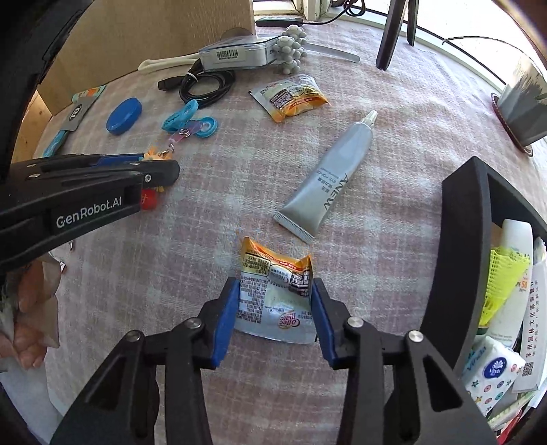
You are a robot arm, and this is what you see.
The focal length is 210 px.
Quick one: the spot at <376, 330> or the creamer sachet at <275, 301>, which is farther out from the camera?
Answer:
The creamer sachet at <275, 301>.
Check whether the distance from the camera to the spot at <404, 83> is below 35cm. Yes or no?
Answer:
Yes.
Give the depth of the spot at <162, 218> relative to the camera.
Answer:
14.6cm.
